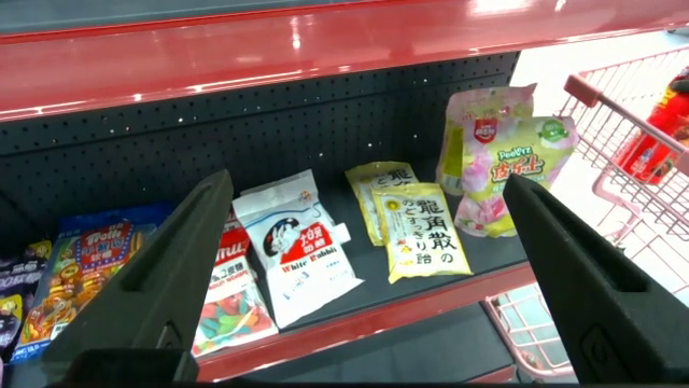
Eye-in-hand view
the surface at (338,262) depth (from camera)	53.9 centimeters
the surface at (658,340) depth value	6.8 centimeters
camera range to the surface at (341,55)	21.4 centimeters
